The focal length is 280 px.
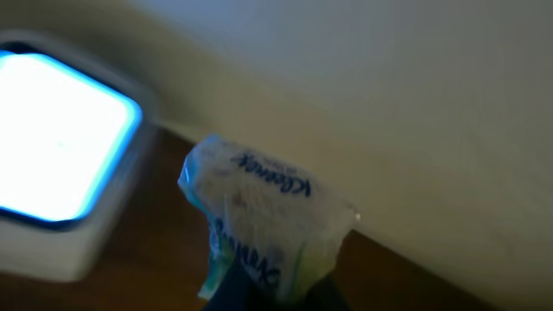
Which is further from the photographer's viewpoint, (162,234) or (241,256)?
(162,234)

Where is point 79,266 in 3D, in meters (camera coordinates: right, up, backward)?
(-0.135, -0.078, -0.193)

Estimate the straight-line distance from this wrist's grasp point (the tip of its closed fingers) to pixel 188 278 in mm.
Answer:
166

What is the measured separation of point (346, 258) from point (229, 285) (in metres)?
0.29

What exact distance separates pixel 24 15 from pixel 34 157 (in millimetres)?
111

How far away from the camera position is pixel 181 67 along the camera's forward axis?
0.20 meters

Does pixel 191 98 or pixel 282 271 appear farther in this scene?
pixel 191 98

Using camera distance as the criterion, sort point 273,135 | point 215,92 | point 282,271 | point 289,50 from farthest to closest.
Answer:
point 273,135
point 215,92
point 289,50
point 282,271

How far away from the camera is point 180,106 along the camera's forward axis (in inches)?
9.20

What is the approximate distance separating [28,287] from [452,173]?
1.095 ft

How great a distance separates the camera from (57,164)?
0.489 ft

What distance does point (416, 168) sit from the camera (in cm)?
25.3

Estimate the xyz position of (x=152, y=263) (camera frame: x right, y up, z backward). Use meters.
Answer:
(-0.095, -0.085, -0.219)

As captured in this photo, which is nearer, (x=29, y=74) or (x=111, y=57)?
(x=29, y=74)

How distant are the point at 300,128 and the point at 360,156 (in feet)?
0.21

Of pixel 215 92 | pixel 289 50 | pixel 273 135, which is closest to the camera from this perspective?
pixel 289 50

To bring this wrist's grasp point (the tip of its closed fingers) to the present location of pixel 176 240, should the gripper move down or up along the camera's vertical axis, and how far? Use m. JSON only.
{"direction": "down", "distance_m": 0.037}

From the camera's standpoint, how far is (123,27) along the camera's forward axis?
18.3 centimetres

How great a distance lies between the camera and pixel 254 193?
0.07 metres

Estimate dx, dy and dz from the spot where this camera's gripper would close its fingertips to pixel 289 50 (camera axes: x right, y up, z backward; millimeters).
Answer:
(10, 103, -88)

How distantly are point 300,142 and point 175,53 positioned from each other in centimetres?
12.2

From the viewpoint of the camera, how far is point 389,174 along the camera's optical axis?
10.42 inches

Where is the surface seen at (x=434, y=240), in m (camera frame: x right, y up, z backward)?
(0.199, -0.107, -0.346)

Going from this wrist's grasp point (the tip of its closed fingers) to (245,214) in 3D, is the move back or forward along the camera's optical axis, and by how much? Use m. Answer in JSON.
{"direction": "back", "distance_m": 0.029}

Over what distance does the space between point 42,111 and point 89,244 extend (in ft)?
0.34

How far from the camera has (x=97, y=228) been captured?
0.20 metres

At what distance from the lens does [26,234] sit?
0.534 feet
